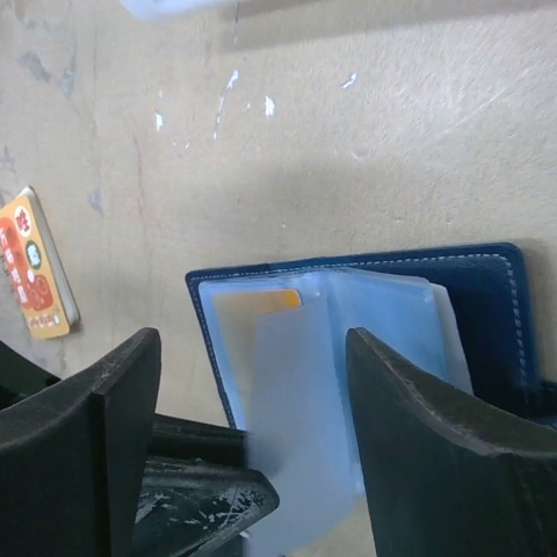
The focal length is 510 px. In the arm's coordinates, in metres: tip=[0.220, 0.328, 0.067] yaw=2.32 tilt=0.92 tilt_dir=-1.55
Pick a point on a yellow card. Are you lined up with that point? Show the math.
Yellow card: pixel (239, 306)
Where the gripper would land, going straight down: (346, 297)
Gap right in the picture ≈ -0.053 m
Gap up in the picture ≈ -0.017 m
Picture right, in the arm's axes = (cos(yaw), sin(yaw)) = (cos(2.32), sin(2.32)) = (-0.681, 0.732)
Picture up, in the arm's axes = (-sin(yaw), cos(yaw)) = (-0.732, -0.681)
Move = gap right × picture right + gap up × picture up = -0.053 × (-0.681, 0.732) + (-0.017) × (-0.732, -0.681) = (0.049, -0.027) m
Target = tip + move = (0.220, 0.328) + (0.049, -0.027) = (0.269, 0.301) m
Distance to move = √(0.049² + (-0.027)²) = 0.056 m
Lined up (within 0.02 m)? 0.056 ≥ 0.02, so no
